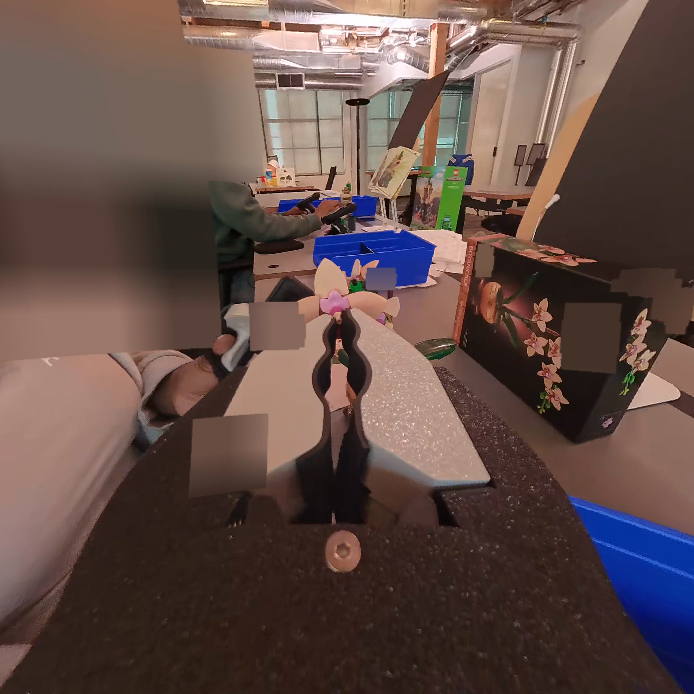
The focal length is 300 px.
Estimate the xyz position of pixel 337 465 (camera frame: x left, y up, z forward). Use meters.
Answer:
(0.010, -0.131, 0.341)

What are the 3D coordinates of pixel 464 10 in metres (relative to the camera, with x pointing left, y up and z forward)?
(-1.534, 4.405, 3.901)

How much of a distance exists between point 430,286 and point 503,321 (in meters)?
0.41

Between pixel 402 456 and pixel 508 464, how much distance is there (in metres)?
0.02

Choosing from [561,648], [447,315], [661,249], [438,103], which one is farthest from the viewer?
[438,103]

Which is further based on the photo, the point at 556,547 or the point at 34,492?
the point at 34,492

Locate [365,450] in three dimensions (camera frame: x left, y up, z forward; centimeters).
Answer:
(-0.4, -2.4, 7.1)

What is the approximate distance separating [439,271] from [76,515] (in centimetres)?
90.8

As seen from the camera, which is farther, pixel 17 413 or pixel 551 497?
pixel 17 413

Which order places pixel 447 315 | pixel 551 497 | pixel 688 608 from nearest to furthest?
pixel 551 497 < pixel 688 608 < pixel 447 315

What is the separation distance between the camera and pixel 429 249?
0.81 metres

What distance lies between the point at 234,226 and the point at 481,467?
3.982 ft

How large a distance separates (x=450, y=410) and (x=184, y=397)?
0.935 feet

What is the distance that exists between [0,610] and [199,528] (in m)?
0.26

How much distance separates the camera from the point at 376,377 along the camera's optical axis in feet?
0.30

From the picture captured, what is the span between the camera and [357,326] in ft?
0.37

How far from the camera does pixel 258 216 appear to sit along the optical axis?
1095 mm

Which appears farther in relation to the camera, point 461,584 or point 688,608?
point 688,608

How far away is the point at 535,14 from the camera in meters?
4.29

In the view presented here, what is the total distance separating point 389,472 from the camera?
0.223ft

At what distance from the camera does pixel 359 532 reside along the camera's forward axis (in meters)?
0.05

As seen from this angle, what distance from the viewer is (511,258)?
407 millimetres

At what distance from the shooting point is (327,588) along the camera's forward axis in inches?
1.80
